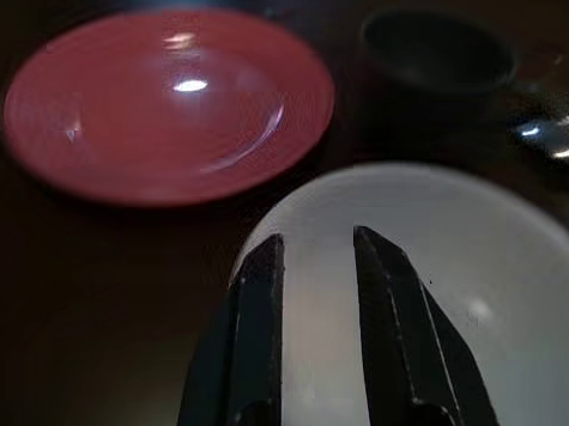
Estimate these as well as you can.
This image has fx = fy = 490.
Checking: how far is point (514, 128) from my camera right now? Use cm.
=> That's 32.4cm.
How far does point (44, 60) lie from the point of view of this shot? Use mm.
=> Roughly 317mm.
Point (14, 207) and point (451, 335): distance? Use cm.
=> Somewhere around 24.2cm.
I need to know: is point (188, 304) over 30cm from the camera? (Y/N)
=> N
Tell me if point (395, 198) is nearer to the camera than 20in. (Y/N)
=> Y
